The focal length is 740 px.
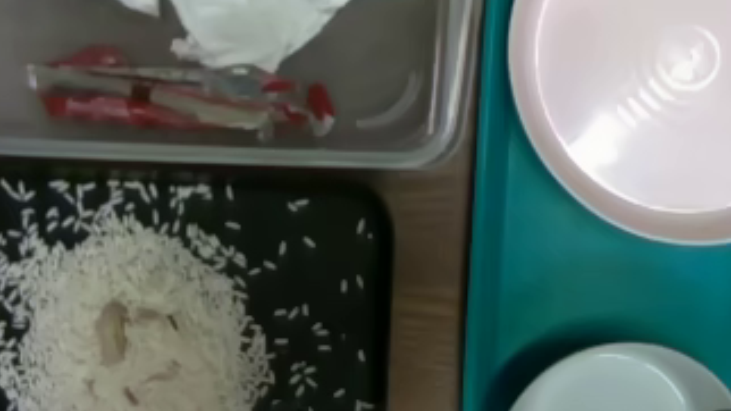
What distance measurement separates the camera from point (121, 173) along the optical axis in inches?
15.28

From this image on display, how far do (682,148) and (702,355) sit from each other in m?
0.107

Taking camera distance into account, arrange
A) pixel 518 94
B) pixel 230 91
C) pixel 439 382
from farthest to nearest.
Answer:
pixel 439 382 > pixel 518 94 > pixel 230 91

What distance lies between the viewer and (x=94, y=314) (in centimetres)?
38.9

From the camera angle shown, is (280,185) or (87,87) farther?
(280,185)

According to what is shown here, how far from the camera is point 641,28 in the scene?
0.350 metres

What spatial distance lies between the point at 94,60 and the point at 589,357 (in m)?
0.276

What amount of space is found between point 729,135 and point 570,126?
0.271 feet

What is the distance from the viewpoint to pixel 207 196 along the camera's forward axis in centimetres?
38.4

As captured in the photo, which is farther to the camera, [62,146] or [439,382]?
[439,382]

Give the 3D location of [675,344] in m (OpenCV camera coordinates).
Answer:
(0.158, 0.072, 0.359)

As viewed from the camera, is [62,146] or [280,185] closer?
[62,146]

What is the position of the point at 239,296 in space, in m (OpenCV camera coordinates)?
(-0.059, 0.044, 0.384)

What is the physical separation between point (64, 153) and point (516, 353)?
0.227 meters

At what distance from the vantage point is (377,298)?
1.234 feet

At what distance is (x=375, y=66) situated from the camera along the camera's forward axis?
366mm

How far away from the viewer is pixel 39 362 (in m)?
0.395

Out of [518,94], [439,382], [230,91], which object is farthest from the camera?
[439,382]

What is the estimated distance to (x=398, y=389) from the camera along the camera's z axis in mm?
378

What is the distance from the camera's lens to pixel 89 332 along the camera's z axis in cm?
38.9

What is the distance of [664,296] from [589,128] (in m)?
0.095

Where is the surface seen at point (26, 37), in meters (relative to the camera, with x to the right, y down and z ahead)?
(-0.159, -0.081, 0.387)

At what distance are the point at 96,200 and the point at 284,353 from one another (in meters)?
0.118
